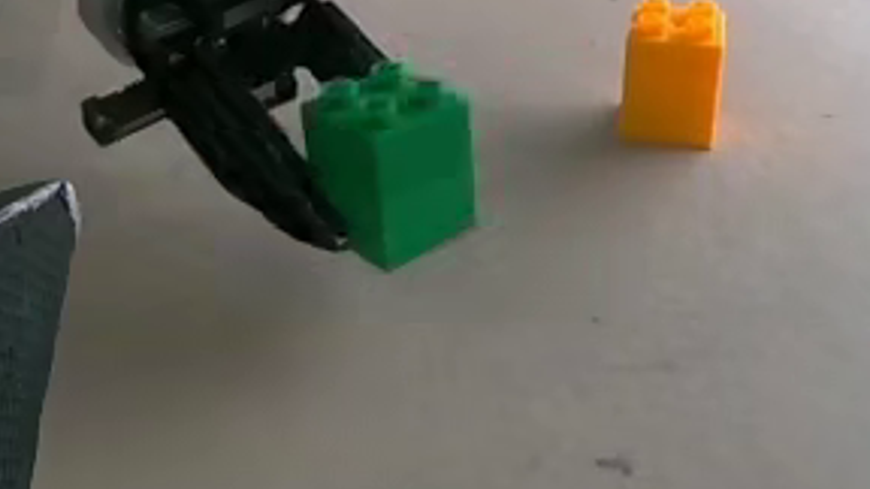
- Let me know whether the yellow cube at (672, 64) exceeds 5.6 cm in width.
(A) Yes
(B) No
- B
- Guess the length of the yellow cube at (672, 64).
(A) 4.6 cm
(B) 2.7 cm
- A
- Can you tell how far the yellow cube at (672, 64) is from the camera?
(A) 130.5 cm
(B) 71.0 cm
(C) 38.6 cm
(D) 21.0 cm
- C
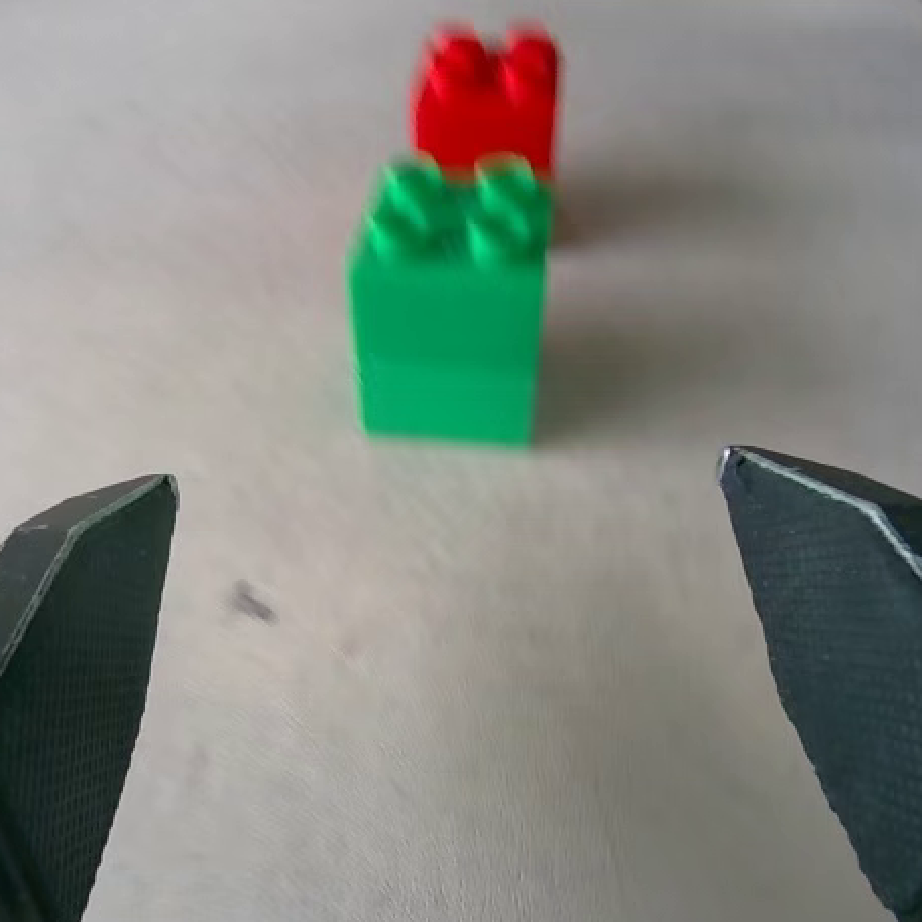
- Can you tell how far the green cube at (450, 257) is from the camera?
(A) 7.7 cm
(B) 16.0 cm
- B
